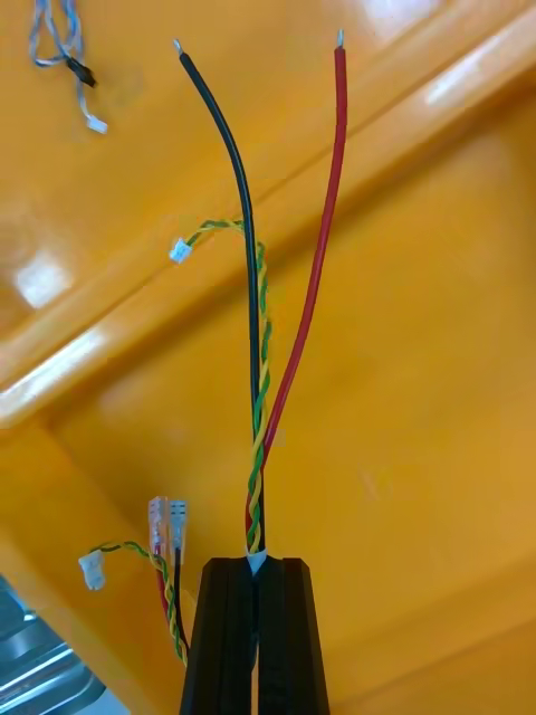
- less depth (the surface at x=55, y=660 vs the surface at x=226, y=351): surface at x=226, y=351
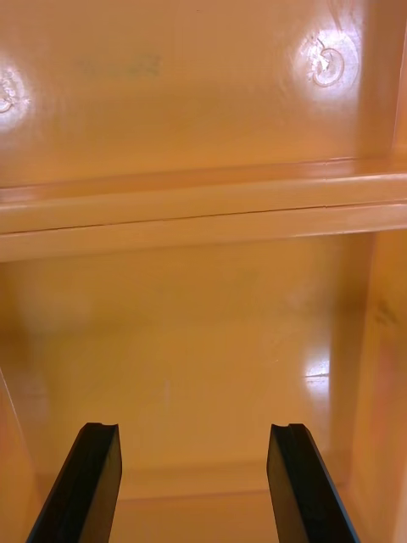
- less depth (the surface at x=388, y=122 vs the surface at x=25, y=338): surface at x=388, y=122
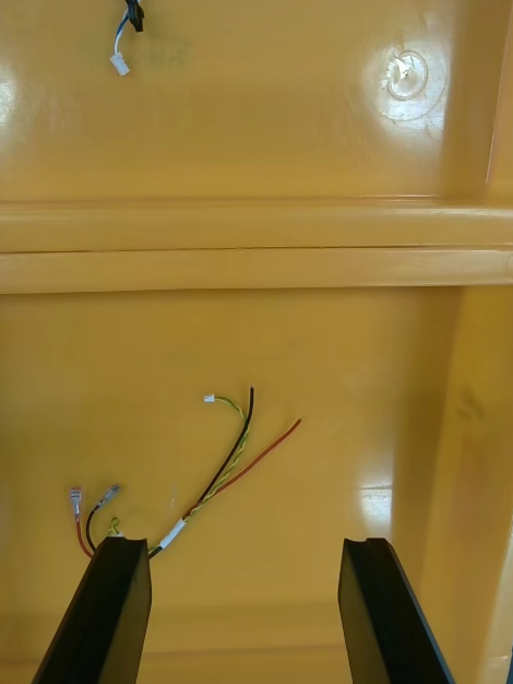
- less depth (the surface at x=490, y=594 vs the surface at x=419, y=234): surface at x=419, y=234
